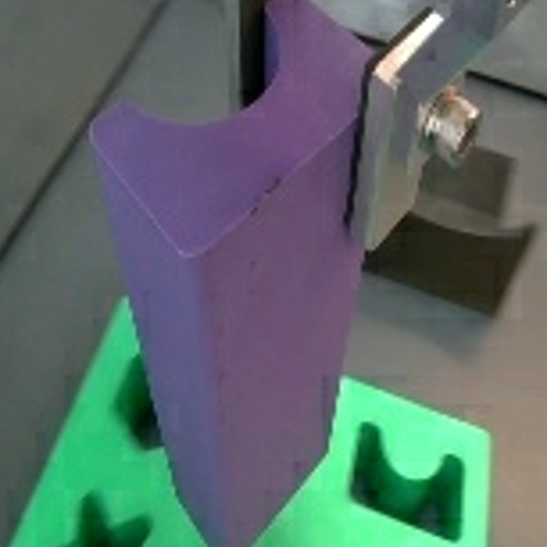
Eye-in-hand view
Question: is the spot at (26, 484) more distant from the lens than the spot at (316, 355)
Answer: Yes

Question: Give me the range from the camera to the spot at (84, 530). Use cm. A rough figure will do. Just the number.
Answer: 29

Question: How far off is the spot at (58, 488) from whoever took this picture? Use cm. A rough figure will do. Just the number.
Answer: 29

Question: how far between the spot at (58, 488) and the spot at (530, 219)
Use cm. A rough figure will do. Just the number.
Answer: 40

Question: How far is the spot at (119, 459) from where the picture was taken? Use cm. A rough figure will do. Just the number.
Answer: 30

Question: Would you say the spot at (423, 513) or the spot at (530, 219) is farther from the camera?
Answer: spot at (530, 219)

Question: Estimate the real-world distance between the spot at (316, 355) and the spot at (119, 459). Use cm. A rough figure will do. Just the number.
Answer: 16

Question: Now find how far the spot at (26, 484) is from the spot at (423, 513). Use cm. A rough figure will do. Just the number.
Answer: 24

